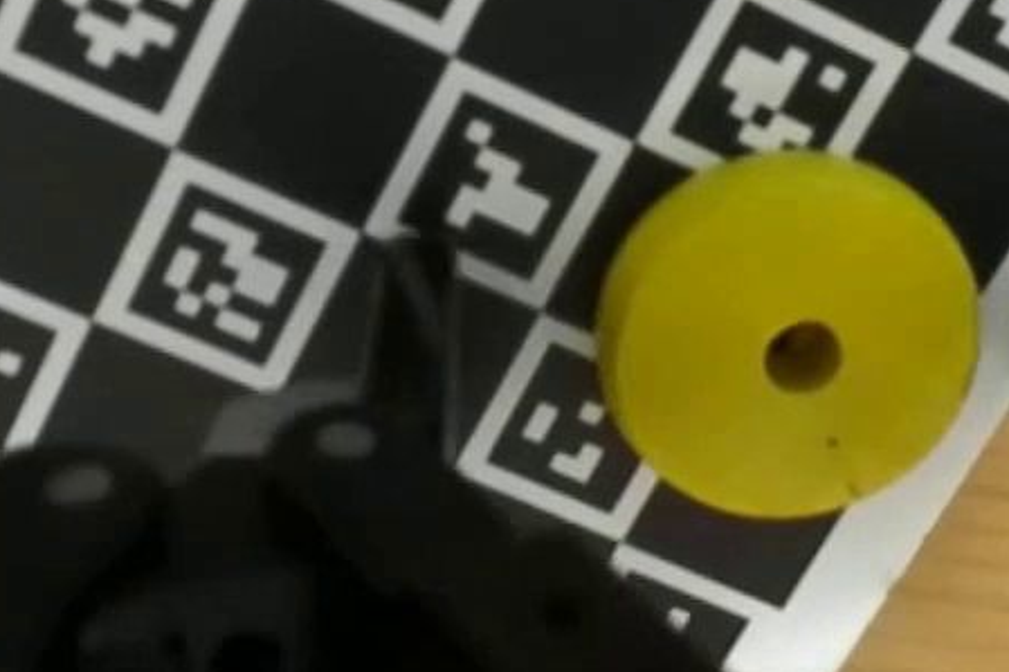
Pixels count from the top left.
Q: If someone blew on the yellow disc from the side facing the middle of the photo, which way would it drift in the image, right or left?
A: right
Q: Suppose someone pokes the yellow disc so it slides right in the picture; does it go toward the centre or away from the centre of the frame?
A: away from the centre
